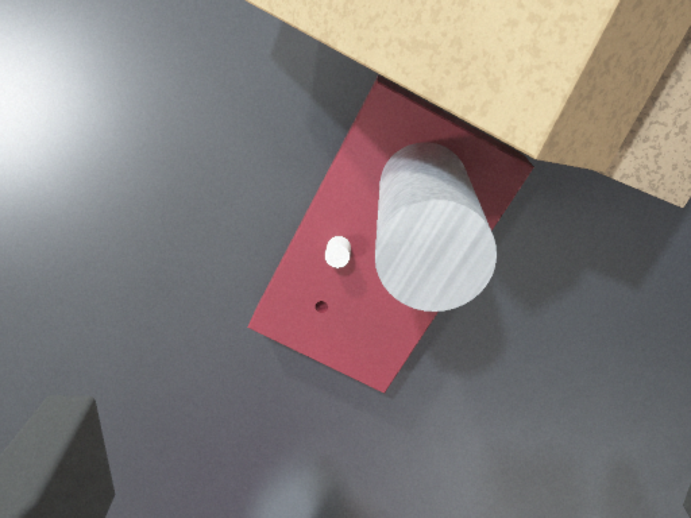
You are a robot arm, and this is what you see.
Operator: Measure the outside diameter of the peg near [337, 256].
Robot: Approximately 0.3 inches.
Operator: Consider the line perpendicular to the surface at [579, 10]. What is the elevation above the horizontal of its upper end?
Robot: Approximately 47 degrees.
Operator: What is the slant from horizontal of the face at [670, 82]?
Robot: Approximately 0 degrees.
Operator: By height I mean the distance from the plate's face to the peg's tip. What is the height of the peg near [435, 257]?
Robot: Approximately 2.3 inches.
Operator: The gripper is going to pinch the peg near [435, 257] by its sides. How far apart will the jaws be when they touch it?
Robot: Approximately 1.1 inches.
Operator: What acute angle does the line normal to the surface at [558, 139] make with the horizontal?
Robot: Approximately 43 degrees.
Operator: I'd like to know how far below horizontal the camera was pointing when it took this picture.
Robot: Approximately 67 degrees.
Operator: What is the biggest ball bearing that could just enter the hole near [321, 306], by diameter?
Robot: Approximately 0.2 inches.
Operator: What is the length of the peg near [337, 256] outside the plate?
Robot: Approximately 0.3 inches.
